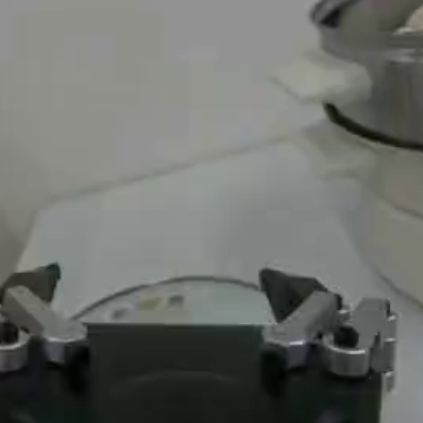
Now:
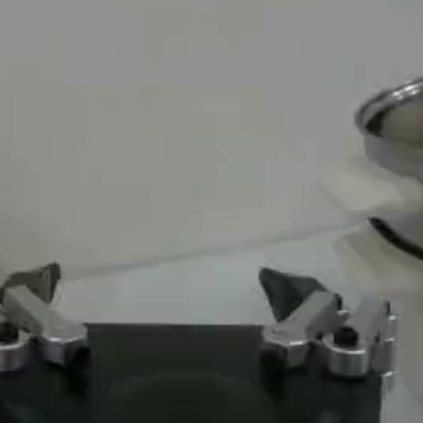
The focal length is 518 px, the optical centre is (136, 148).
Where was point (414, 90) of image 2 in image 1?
out of view
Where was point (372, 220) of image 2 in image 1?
[326, 109]
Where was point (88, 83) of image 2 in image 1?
[56, 7]
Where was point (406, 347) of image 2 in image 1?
[362, 225]
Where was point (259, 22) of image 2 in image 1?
out of view
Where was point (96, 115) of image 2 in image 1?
[67, 38]
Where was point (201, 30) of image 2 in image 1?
out of view
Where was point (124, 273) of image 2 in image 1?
[108, 191]
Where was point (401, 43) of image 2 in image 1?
out of view
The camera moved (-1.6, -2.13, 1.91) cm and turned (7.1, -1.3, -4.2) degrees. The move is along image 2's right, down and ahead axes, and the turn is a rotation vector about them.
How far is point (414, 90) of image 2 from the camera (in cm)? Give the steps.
Same point in image 1: out of view, so can't triangulate
Depth: about 44.1 cm
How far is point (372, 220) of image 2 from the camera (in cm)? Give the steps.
Same point in image 1: (326, 109)
Lens distortion: small
With the camera's turn undone = (326, 109) rotated by (-7.1, 1.3, 4.2) degrees = (339, 188)
Parallax in x = 339 - 372 = -33 px
Pixels from centre = 339 - 136 = 203 px
Depth = (focal length * move right - pixels from centre * move ahead) / parallax = (518 * (-1.6) - 203 * 1.91) / (-33) = (-828.8 - 387.73) / (-33) = -1216.53 / (-33) = 36.9 cm
